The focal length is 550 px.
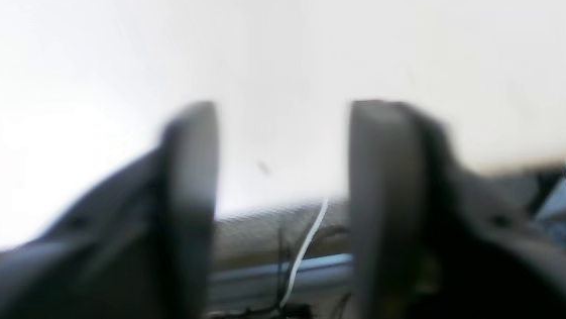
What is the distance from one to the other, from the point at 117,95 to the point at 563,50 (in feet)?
0.43

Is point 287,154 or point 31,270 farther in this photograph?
point 287,154

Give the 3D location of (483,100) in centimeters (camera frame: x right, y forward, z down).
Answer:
(5.6, 15.0, -1.6)

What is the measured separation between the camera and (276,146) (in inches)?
6.36

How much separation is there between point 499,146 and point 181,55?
0.10 m

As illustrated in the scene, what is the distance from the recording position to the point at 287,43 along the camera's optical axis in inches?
6.39

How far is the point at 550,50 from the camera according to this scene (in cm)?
14.7

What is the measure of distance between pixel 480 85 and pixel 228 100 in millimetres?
72

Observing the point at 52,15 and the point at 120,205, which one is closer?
the point at 120,205

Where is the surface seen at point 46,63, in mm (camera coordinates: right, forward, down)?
(-76, 179, -31)

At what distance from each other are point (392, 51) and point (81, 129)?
3.90 inches

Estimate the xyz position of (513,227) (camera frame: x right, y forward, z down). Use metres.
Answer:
(0.034, 0.081, 0.010)

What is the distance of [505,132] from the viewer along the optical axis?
0.488 feet

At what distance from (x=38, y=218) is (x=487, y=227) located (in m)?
0.14

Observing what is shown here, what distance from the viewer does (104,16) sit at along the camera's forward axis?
175 millimetres

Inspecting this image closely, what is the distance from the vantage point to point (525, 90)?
0.486 ft

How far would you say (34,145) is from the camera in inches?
7.02

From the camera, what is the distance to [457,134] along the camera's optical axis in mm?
151

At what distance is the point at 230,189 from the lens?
164 mm

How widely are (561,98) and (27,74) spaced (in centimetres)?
16.2

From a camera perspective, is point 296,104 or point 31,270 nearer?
point 31,270
